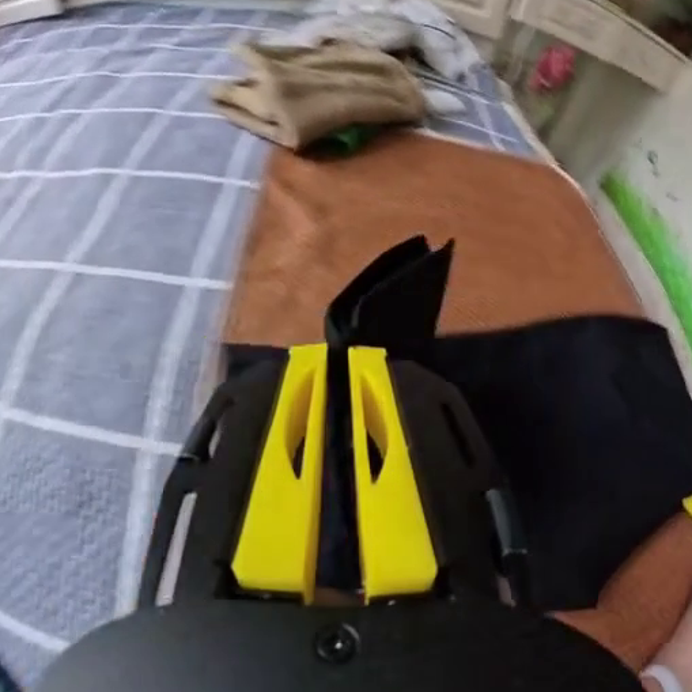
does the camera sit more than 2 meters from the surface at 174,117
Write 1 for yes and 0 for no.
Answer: 0
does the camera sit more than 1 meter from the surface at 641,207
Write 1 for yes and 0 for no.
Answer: 1
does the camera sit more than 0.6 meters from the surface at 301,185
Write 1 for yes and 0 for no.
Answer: 1
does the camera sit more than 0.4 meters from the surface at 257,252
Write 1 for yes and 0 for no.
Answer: 1
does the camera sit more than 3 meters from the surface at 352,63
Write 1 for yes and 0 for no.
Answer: 0
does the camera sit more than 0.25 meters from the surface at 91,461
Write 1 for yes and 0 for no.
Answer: 1
